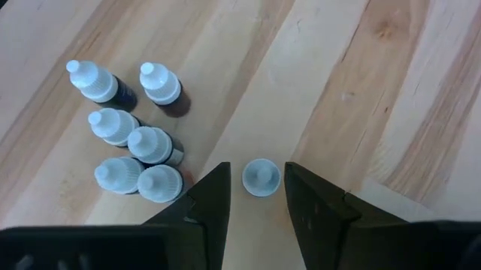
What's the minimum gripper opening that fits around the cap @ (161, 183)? approx. 0.8 inches
